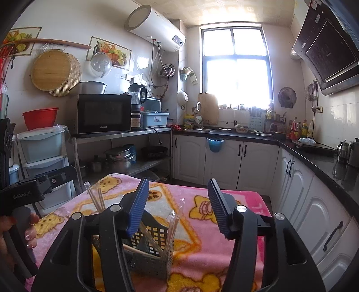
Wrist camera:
The Euclidean distance from the blanket near x=224, y=254 to pixel x=237, y=59 measures 2.376 metres.
The Euclidean distance from pixel x=217, y=34 to pixel x=151, y=170 measures 2.523 metres.
The Euclidean distance from pixel x=118, y=161 to pixel x=272, y=171 measures 1.505 metres.
The Euclidean distance from pixel x=219, y=257 to pixel x=62, y=140 measures 0.956 metres.
